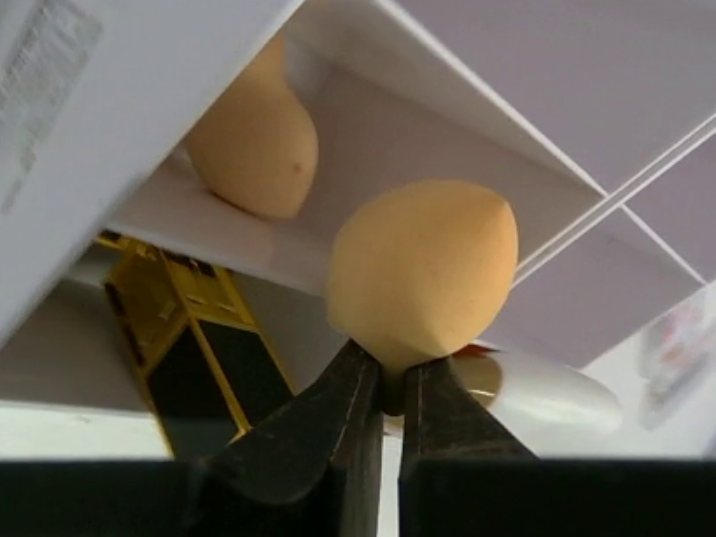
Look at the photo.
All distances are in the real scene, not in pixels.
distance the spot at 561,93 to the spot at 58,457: 8 inches
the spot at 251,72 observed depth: 7 inches
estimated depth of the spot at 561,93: 7 inches
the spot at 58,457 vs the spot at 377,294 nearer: the spot at 377,294
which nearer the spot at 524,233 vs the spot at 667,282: the spot at 524,233
